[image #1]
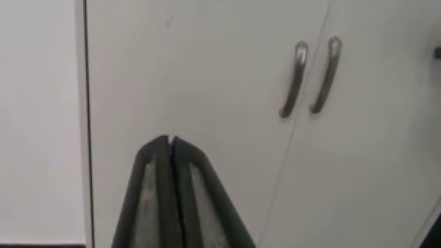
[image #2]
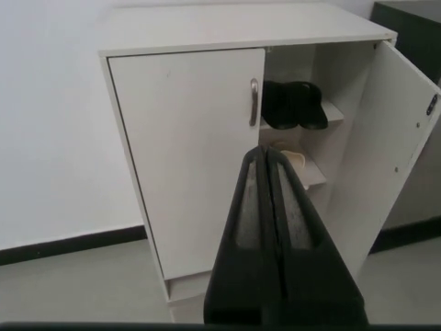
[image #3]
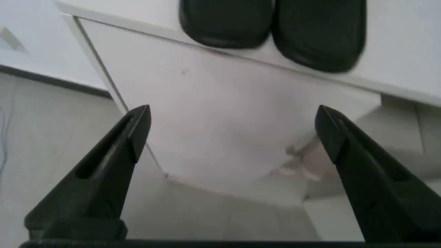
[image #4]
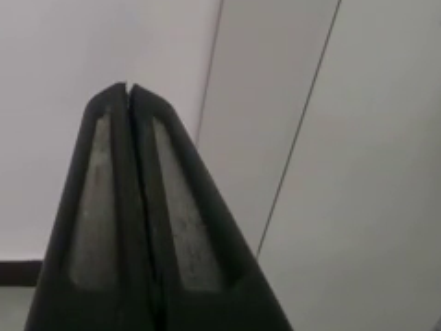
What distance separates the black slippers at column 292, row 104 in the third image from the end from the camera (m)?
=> About 0.701 meters from the camera.
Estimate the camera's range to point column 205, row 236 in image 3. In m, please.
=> About 0.814 meters from the camera.
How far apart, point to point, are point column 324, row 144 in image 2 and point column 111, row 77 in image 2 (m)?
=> Looks like 0.571 meters.
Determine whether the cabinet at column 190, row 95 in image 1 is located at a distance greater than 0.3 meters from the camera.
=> yes
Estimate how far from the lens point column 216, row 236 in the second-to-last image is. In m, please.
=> I'd estimate 0.816 meters.
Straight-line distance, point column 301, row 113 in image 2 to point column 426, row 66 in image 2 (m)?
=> Close to 0.279 meters.
